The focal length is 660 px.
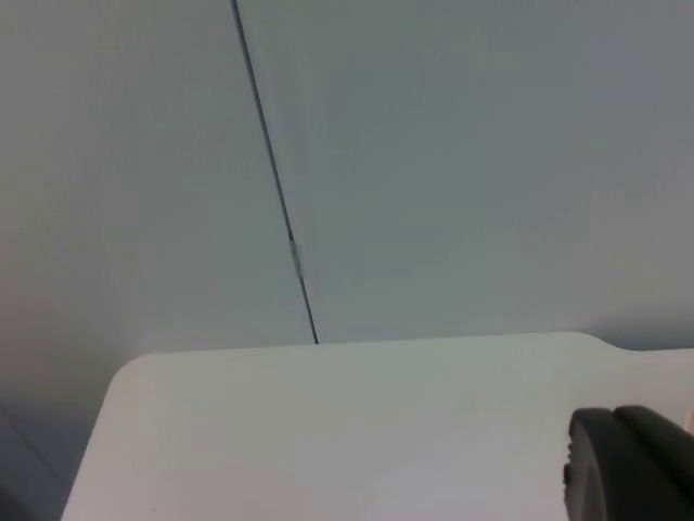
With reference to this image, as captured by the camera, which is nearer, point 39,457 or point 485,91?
point 485,91

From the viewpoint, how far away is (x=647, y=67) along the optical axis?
18.33 inches

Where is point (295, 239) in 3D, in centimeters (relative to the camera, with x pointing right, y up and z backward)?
(-4.9, 3.0, -59.0)

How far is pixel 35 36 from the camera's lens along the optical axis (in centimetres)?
45.8

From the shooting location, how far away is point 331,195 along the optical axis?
0.553m

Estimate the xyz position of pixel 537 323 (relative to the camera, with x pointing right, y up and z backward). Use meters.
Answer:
(0.187, -0.052, -0.669)

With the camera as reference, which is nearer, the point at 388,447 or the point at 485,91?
the point at 485,91

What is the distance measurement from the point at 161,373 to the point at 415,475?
0.292m

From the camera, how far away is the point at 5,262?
0.619m

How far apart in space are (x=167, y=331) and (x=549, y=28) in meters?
0.461

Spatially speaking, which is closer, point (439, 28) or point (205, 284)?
point (439, 28)

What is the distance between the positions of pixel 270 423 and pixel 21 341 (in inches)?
11.25

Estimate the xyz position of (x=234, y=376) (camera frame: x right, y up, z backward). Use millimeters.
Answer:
(-120, -107, -689)

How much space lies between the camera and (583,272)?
61.4 cm

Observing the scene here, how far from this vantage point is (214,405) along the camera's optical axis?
664 millimetres

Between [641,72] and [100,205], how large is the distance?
434mm

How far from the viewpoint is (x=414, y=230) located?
0.580 metres

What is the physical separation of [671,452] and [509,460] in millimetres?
512

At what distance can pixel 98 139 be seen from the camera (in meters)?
0.518

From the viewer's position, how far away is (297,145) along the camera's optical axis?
0.518 meters

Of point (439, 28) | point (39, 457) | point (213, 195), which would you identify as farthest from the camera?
point (39, 457)

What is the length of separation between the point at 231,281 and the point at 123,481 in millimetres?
205

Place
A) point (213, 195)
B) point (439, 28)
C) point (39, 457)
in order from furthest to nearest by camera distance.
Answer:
point (39, 457) → point (213, 195) → point (439, 28)
